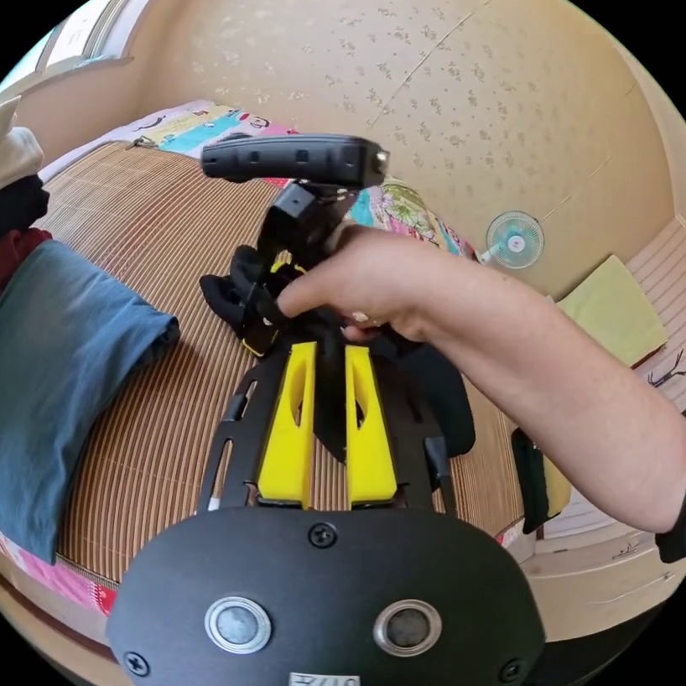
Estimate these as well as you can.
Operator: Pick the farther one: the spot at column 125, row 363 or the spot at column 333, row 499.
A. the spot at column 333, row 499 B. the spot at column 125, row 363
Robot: A. the spot at column 333, row 499
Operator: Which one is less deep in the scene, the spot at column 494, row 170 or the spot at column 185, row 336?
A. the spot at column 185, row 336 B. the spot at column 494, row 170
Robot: A. the spot at column 185, row 336
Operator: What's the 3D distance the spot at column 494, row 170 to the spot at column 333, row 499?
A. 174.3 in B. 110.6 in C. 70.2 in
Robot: C. 70.2 in
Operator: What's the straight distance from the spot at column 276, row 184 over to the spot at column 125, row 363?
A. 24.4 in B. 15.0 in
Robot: A. 24.4 in
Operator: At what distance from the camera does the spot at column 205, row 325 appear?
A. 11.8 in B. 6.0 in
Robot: A. 11.8 in
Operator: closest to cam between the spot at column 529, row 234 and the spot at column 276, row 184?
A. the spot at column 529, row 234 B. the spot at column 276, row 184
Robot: B. the spot at column 276, row 184
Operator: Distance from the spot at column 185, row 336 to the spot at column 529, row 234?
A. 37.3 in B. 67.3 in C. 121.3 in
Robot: B. 67.3 in
